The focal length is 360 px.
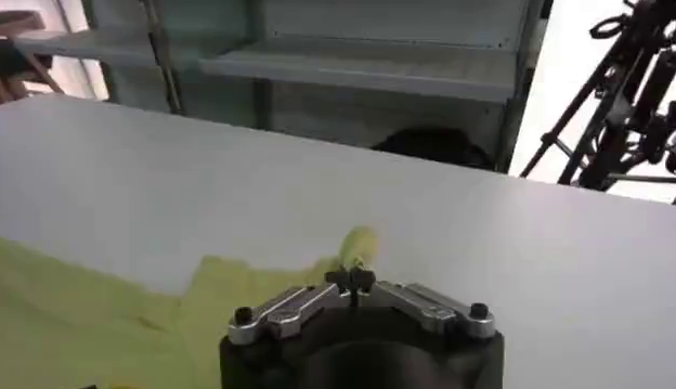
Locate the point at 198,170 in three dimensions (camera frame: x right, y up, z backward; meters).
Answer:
(-0.149, 0.025, -0.387)

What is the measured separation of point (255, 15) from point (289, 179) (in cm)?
116.2

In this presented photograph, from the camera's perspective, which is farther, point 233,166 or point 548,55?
point 548,55

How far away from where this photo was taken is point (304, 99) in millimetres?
1384

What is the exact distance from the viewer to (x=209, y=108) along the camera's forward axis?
161.3 cm

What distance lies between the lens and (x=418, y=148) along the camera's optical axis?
999 millimetres

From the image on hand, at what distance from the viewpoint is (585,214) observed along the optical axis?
301 millimetres

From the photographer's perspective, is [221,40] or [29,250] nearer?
[29,250]

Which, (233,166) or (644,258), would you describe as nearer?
(644,258)

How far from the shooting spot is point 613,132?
792mm

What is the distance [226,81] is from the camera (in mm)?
1469

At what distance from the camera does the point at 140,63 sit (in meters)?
1.225

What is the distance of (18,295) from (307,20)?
4.059 ft

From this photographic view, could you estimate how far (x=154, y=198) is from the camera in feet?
1.130

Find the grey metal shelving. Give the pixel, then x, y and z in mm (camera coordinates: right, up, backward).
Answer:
[369,59], at (92, 388, -1035)

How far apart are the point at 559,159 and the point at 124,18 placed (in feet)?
6.174

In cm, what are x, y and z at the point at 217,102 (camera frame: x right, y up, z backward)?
(-52.5, 39.9, -157.0)

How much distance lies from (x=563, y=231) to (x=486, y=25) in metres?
0.972
